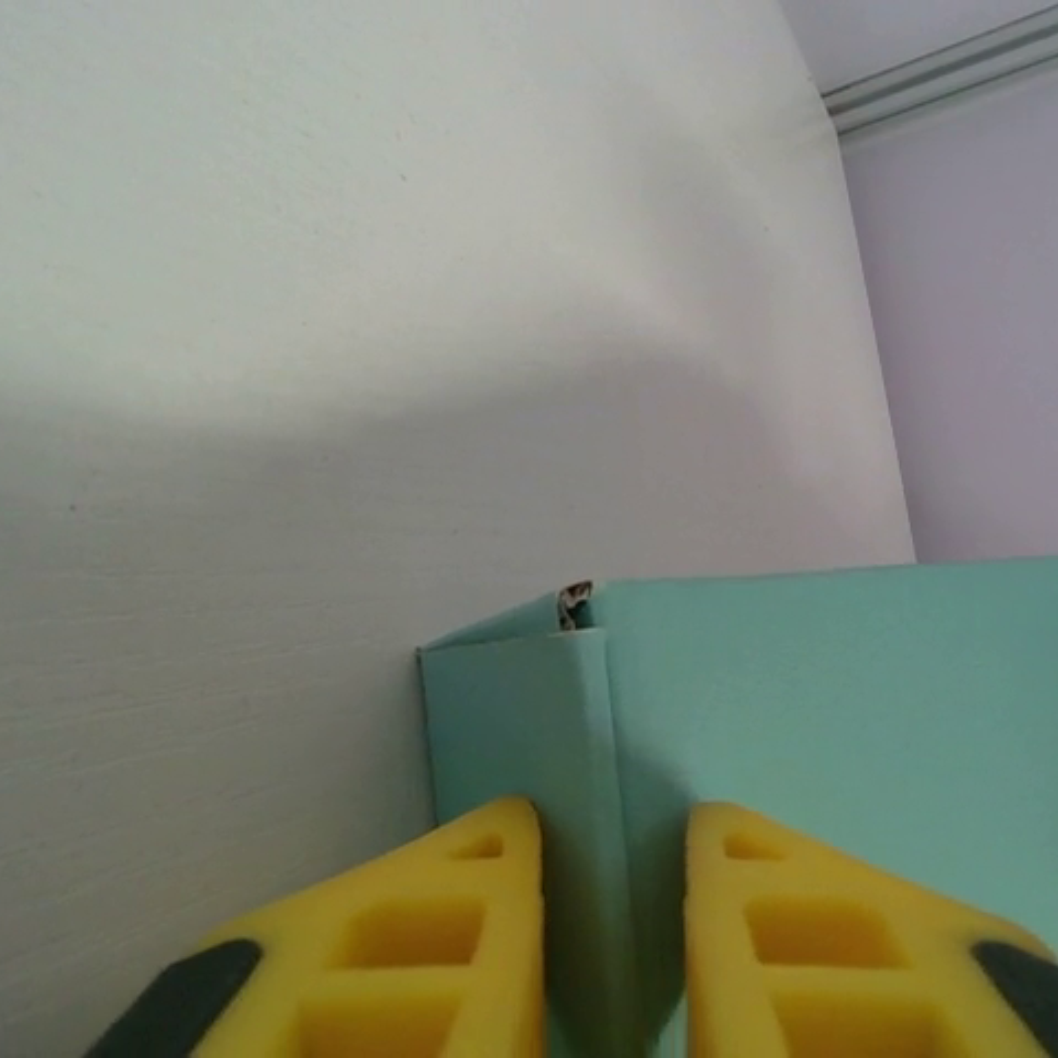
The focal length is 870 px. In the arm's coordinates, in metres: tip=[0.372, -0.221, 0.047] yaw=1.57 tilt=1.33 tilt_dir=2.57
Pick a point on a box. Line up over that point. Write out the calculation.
Box: pixel (966, 726)
Spot straight below the gripper: (367, 865)
Gap right in the image: about 0.043 m
Gap up in the image: about 0.021 m
Image right, in the arm's axes = (cos(yaw), sin(yaw)) = (cos(1.57), sin(1.57)) = (0.001, 1.000)
Image up, in the arm's axes = (-sin(yaw), cos(yaw)) = (-1.000, 0.001)
Move = gap right * image right + gap up * image up = 0.043 * (0.001, 1.000) + 0.021 * (-1.000, 0.001) = (-0.021, 0.043) m
Target = tip + move = (0.372, -0.221) + (-0.021, 0.043) = (0.351, -0.178) m
Length of the move = sqrt((-0.021)^2 + 0.043^2) = 0.048 m
Lined up already (within 0.02 m)? 0.048 >= 0.02, so no
